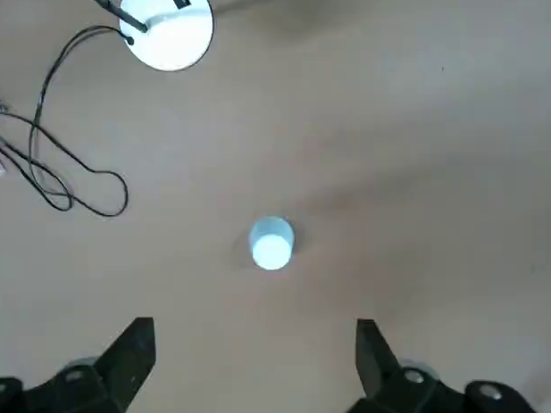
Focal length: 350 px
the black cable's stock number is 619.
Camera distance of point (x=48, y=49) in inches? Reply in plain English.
21 inches or so.

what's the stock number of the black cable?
619

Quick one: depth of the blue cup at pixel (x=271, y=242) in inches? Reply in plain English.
20 inches.

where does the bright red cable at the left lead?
the cable is black, not red

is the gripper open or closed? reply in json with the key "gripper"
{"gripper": "open"}

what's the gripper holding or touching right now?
nothing

